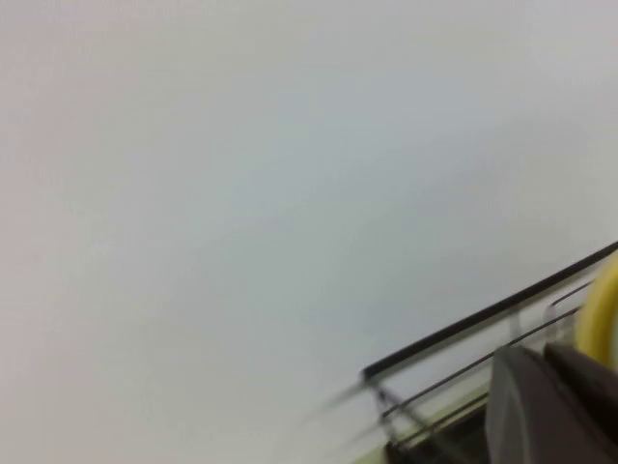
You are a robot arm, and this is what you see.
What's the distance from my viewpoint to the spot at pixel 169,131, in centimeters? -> 42.0 cm
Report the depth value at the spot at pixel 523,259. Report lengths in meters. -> 0.593 m
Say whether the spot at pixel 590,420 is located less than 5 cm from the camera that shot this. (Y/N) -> N
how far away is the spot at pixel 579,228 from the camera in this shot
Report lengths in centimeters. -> 61.7 cm
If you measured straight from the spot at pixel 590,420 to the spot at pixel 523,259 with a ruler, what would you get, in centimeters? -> 54.0 cm
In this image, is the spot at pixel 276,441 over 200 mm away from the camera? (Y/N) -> Y
